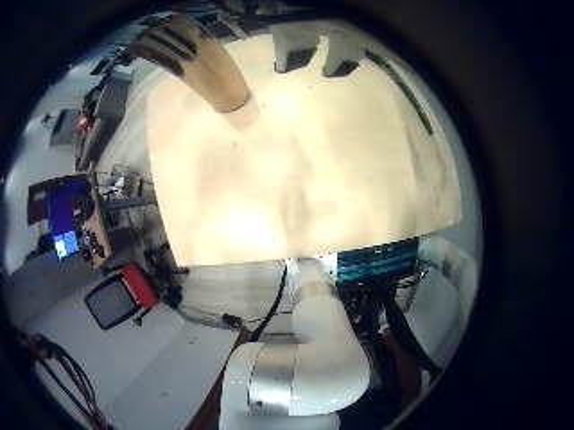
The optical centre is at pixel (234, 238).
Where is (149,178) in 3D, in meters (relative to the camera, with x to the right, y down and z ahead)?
(-1.062, -0.736, 1.372)

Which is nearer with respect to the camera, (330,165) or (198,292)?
(330,165)

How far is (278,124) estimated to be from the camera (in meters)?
0.230

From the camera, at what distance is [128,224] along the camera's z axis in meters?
1.635

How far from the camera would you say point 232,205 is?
1.060 feet

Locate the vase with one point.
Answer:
(210,72)

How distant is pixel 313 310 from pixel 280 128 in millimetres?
359

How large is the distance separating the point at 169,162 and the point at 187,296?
5.544 ft

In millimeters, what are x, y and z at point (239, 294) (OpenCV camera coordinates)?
(27, 589, 1333)

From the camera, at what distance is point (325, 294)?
190 mm

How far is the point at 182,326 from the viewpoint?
160.3 centimetres

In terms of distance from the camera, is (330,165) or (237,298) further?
(237,298)

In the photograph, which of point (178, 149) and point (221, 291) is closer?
point (178, 149)

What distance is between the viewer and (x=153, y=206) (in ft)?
4.726

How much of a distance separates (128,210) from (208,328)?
1.929 m

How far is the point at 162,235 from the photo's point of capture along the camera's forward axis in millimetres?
1502

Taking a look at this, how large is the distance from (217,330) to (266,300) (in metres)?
0.837

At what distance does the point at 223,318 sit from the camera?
4.743ft
